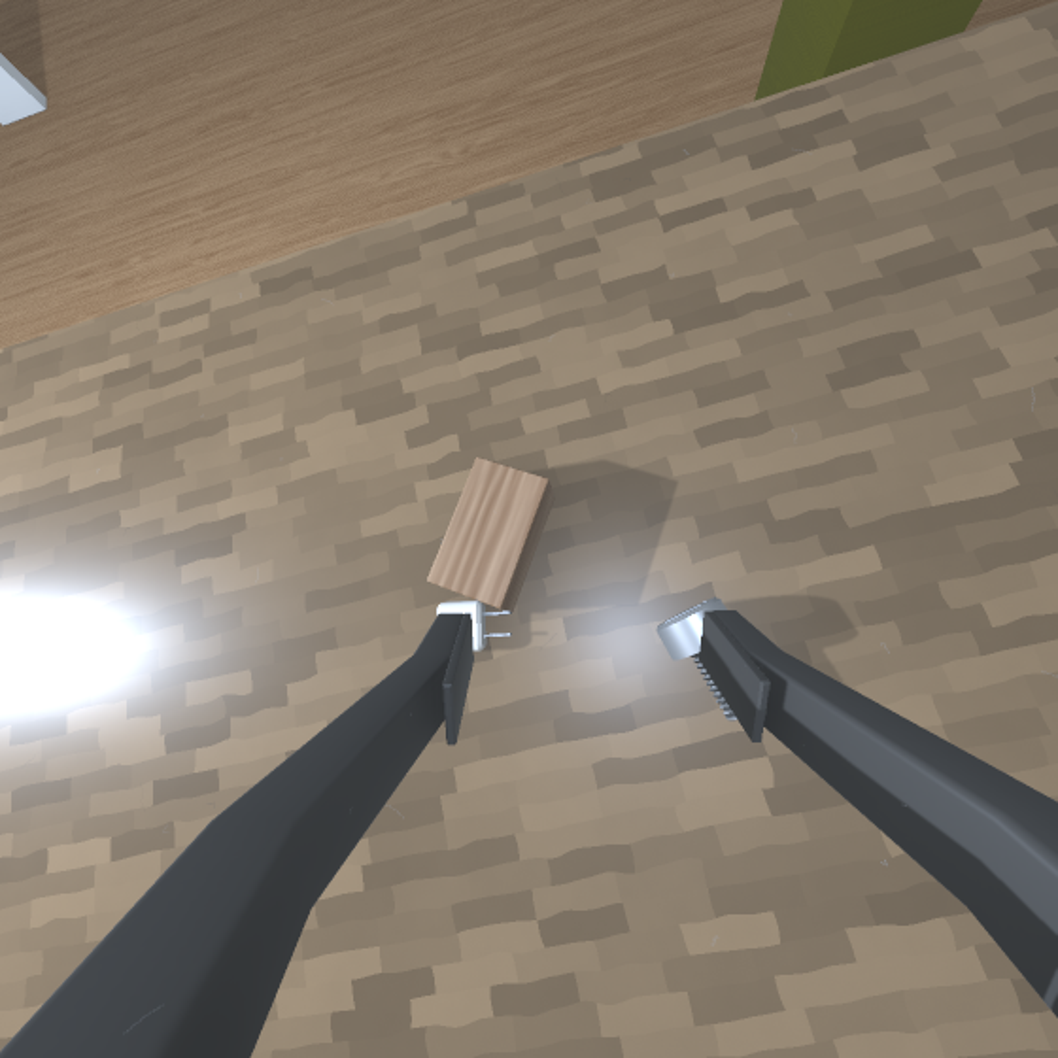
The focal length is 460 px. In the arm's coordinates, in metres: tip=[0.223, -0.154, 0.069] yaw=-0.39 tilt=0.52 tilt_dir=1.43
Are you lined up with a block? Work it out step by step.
Block: at (494, 533)
Where the gripper would land: (593, 634)
Offset right in the image ≈ -0.052 m
Offset up in the image ≈ 0.055 m
Image right, in the arm's axes = (cos(yaw), sin(yaw)) = (cos(-0.39), sin(-0.39)) = (0.925, -0.380)
Image up, in the arm's axes = (-sin(yaw), cos(yaw)) = (0.380, 0.925)
Move = offset right × image right + offset up × image up = -0.052 × (0.925, -0.380) + 0.055 × (0.380, 0.925) = (-0.027, 0.071) m
New position = tip + move = (0.223, -0.154) + (-0.027, 0.071) = (0.196, -0.083) m
Length of the move = √((-0.027)² + 0.071²) = 0.076 m
Lined up (within 0.02 m)? 0.076 ≥ 0.02, so no
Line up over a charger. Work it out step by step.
Charger: at (478, 618)
Where the gripper would land: (593, 634)
Offset right in the image ≈ -0.067 m
Offset up in the image ≈ 0.009 m
Image right, in the arm's axes = (cos(yaw), sin(yaw)) = (cos(-0.39), sin(-0.39)) = (0.925, -0.380)
Image up, in the arm's axes = (-sin(yaw), cos(yaw)) = (0.380, 0.925)
Move = offset right × image right + offset up × image up = -0.067 × (0.925, -0.380) + 0.009 × (0.380, 0.925) = (-0.059, 0.034) m
New position = tip + move = (0.223, -0.154) + (-0.059, 0.034) = (0.164, -0.120) m
Length of the move = √((-0.059)² + 0.034²) = 0.068 m
Lined up before moving (within 0.02 m)? 0.068 ≥ 0.02, so no
